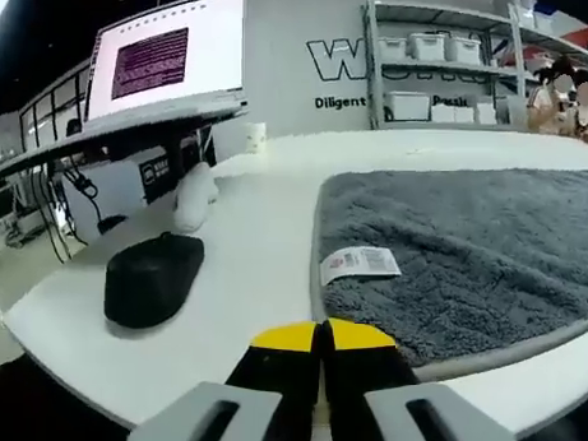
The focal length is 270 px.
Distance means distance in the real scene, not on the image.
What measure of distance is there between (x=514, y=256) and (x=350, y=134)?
36.08 inches

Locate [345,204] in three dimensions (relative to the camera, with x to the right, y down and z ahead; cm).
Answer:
(5.3, -1.6, 27.6)

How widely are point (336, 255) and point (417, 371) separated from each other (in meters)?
0.103

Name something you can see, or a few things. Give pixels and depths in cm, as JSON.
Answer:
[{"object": "lit screen", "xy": [167, 55], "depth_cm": 38.4}, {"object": "towel", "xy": [505, 246], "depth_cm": 15.8}, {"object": "white care label", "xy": [360, 264], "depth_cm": 16.8}, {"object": "white table", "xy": [257, 221], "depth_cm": 27.6}]

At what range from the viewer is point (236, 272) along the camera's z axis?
192 millimetres

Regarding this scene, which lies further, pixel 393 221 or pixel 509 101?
pixel 509 101

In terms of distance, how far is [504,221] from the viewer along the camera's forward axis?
195 mm

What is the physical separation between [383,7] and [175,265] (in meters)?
2.579

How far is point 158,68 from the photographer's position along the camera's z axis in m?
0.388

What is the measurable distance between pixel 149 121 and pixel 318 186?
23.8 cm

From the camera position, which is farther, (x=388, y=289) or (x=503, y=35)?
(x=503, y=35)

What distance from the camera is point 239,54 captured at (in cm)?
38.8

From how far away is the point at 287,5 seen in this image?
223.3cm

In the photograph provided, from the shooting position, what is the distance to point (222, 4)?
0.370 m

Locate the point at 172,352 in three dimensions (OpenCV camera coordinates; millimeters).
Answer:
(-66, 71, 122)

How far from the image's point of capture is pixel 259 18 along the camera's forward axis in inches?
90.88

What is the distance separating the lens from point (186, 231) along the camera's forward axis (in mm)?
262

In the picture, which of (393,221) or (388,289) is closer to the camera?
(388,289)
